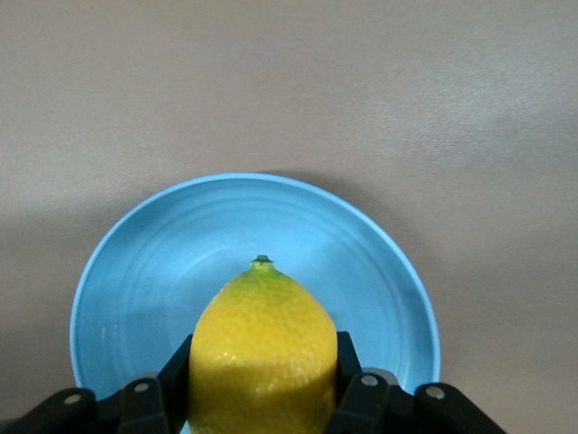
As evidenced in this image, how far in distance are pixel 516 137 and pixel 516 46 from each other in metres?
0.045

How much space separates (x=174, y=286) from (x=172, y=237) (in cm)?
3.0

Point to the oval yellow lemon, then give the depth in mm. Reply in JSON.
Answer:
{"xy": [263, 353], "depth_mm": 111}

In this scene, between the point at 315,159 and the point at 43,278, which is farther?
the point at 43,278

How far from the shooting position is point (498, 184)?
184mm

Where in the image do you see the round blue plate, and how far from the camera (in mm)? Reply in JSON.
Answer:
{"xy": [135, 271], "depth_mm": 197}

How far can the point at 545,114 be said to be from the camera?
177 millimetres

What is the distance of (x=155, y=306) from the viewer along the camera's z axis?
0.204m

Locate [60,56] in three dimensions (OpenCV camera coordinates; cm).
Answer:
(-13.2, -9.3, 19.8)

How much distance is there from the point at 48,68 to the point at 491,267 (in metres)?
0.275

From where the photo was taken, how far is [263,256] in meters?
0.157

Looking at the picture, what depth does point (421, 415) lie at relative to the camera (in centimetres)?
10.1

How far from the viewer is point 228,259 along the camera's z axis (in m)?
0.198

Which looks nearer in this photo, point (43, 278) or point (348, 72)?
point (348, 72)

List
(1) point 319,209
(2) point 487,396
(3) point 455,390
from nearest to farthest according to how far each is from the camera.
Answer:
(3) point 455,390, (1) point 319,209, (2) point 487,396

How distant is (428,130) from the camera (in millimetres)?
184

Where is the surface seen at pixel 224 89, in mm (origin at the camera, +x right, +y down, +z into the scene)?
(-37, -70, 191)

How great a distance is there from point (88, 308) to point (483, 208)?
224mm

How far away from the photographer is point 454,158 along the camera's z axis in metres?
0.185
